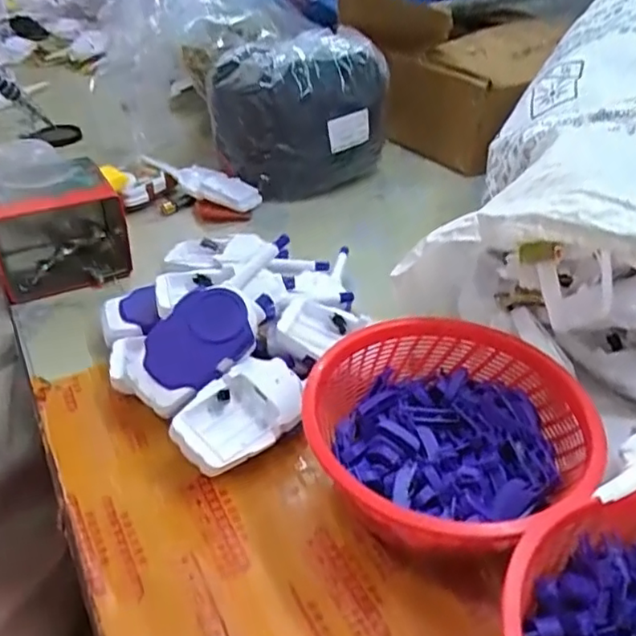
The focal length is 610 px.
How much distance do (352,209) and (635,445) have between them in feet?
1.748

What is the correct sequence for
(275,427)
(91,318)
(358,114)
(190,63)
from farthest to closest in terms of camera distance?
1. (190,63)
2. (358,114)
3. (91,318)
4. (275,427)

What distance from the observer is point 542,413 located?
430mm

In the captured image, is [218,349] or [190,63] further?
[190,63]

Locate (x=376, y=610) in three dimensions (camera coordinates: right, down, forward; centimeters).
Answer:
(3.5, 17.5, 36.2)

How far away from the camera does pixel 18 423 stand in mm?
624

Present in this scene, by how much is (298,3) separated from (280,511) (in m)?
0.841

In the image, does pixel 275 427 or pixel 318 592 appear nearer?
pixel 318 592

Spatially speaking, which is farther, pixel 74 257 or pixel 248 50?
pixel 248 50

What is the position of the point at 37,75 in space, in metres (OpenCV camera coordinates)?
(-0.516, -0.447, 1.115)

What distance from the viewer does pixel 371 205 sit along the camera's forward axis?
2.716ft

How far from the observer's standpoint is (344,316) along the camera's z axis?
0.516 meters

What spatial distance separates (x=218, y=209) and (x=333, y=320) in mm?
284

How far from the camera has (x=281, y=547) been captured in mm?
393

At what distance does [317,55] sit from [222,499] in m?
0.547

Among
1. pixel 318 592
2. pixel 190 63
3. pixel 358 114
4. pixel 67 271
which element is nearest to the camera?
pixel 318 592

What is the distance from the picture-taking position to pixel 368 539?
0.394m

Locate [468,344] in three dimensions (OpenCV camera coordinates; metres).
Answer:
(0.114, 0.020, 0.461)

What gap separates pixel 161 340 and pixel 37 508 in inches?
18.46

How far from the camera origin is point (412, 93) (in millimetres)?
895

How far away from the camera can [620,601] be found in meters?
0.321

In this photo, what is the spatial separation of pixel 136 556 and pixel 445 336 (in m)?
0.264

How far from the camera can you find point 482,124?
0.845 m
